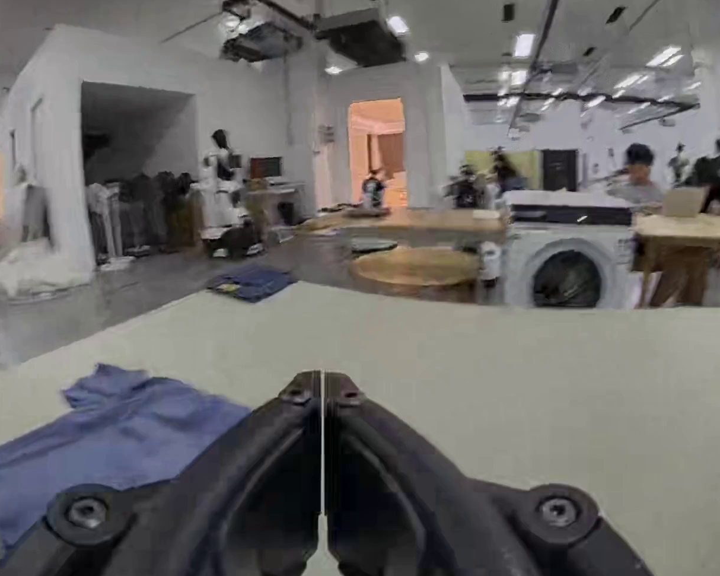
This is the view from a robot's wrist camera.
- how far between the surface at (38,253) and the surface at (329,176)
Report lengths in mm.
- I'd say 5248 millimeters.
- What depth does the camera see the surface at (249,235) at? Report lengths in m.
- 3.723 meters or so.
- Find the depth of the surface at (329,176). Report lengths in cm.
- The camera is 641.8 centimeters from the surface at (329,176).
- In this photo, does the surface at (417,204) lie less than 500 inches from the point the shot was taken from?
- Yes.
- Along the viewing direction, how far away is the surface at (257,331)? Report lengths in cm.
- Around 86.9 centimeters.
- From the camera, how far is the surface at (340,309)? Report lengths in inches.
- Maybe 40.7 inches.
